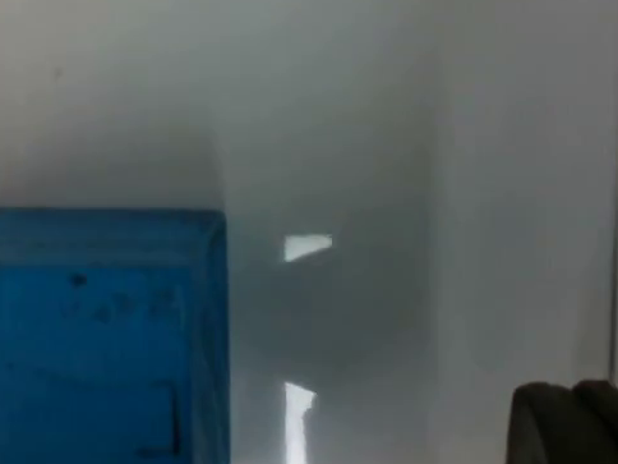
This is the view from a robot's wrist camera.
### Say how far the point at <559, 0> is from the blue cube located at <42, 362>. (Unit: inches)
4.0

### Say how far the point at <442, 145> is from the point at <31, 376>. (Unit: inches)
3.1

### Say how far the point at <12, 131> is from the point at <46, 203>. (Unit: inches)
0.6

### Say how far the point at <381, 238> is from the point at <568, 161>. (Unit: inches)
1.4

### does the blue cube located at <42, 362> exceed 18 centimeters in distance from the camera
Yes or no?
no

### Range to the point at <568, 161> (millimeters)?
138

